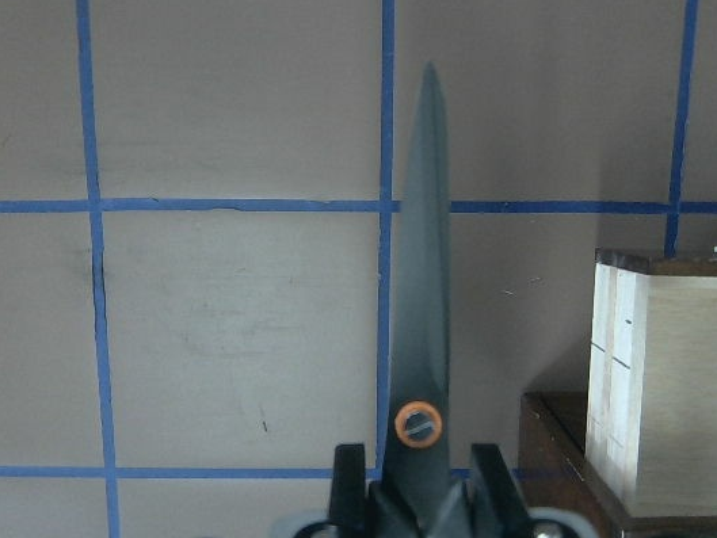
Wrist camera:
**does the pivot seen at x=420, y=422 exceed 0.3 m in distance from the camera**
no

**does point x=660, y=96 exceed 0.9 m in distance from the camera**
no

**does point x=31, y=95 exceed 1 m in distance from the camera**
no

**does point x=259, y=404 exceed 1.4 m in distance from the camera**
no

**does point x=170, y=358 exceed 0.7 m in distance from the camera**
no

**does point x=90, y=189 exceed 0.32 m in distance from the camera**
yes

